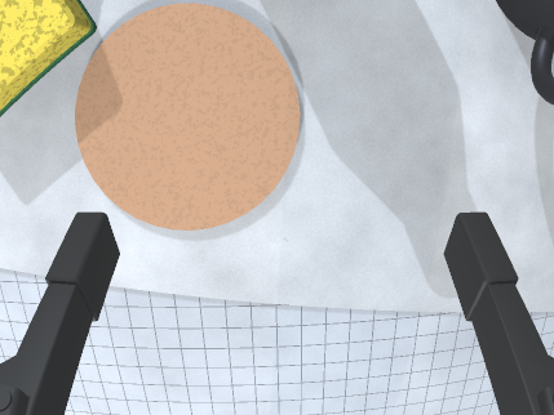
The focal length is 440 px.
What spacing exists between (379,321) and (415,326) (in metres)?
0.02

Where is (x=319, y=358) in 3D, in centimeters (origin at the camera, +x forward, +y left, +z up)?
(22.6, -2.3, -8.1)

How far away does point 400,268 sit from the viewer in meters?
0.21

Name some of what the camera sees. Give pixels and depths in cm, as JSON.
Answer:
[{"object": "coaster", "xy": [187, 116], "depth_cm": 18.2}]

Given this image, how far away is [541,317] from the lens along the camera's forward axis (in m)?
0.23

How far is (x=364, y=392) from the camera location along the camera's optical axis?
0.23 metres

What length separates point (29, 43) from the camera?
147mm

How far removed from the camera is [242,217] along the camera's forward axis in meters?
0.20

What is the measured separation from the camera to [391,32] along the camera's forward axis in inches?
7.08

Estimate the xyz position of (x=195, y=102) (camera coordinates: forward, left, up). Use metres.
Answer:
(0.181, 0.035, 0.044)

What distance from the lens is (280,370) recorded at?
0.23 m

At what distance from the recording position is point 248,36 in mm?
174

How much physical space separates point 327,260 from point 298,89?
0.08 metres
